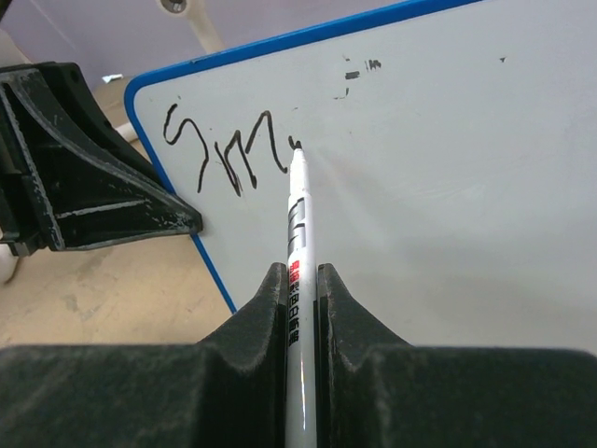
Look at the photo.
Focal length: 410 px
Is the camera more than 50 centimetres away from pixel (142, 124)? Answer: nope
Is the camera more than 56 centimetres away from pixel (471, 330)? Answer: nope
Is the camera more than 55 centimetres away from pixel (102, 208)? Answer: nope
